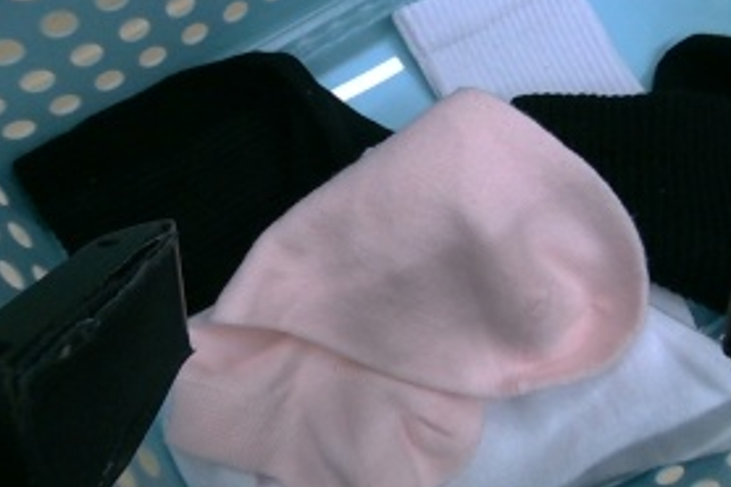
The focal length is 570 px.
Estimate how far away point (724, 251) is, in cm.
16.0
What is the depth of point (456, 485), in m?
0.160
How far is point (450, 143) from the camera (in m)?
0.139
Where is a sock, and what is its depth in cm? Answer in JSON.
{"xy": [206, 153], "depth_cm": 18.7}
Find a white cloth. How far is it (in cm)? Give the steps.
Position in the image: (506, 35)
Endpoints: (436, 91), (595, 13)
Apparent size = √((595 - 436)² + (91 - 13)²) = 177 px
True size ≈ 6.7 cm
Distance from the camera = focal length × true size / apparent size = 570 × 6.7 / 177 = 21.6 cm
